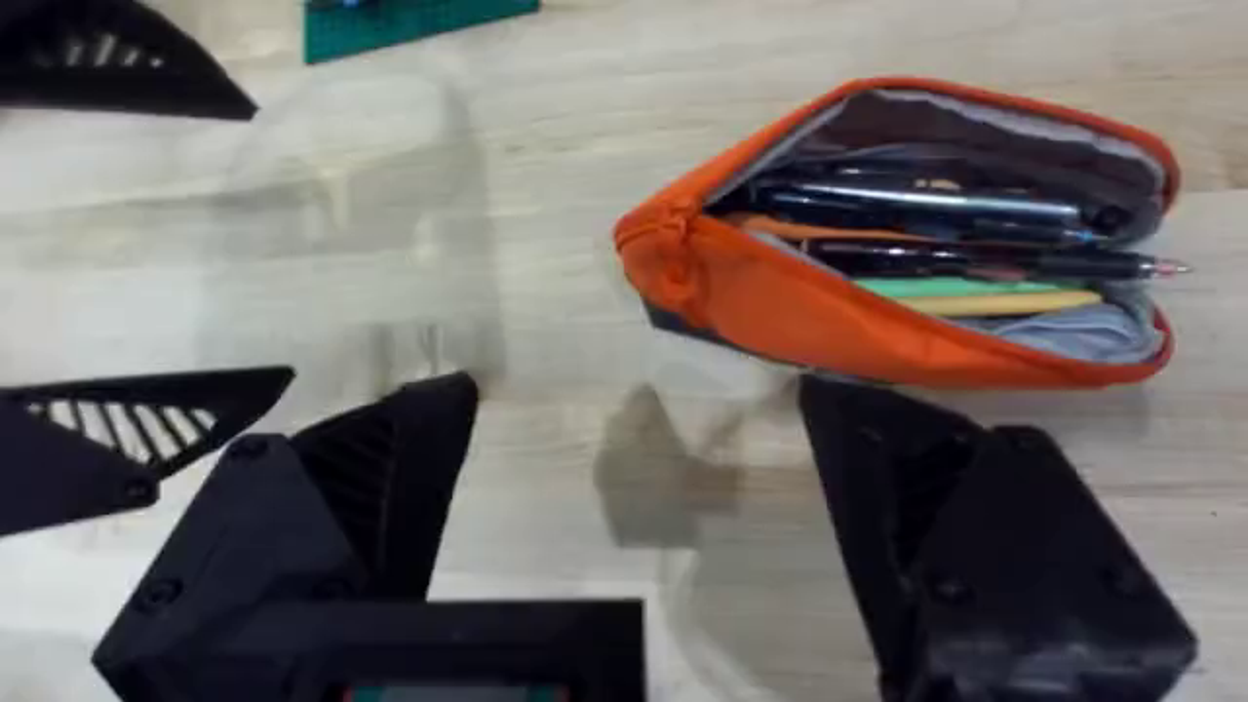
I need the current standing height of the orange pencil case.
Its top is 10.3cm up.
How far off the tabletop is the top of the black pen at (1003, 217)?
It reaches 4.6cm.
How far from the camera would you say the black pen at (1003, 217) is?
30.4cm from the camera.
